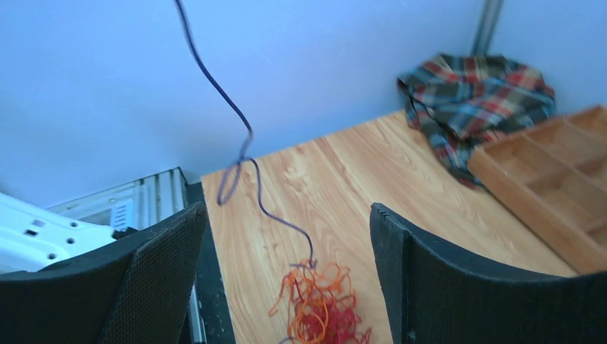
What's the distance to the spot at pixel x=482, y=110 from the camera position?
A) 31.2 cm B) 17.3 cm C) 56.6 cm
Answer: C
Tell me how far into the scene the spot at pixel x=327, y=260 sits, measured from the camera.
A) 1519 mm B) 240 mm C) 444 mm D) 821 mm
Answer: C
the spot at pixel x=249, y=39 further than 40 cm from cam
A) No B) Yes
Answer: B
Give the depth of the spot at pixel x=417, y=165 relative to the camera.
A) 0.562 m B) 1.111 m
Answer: A
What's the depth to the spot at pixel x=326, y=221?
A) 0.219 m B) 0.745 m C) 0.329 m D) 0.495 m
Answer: D
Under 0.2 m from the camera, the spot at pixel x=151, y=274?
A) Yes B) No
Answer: A
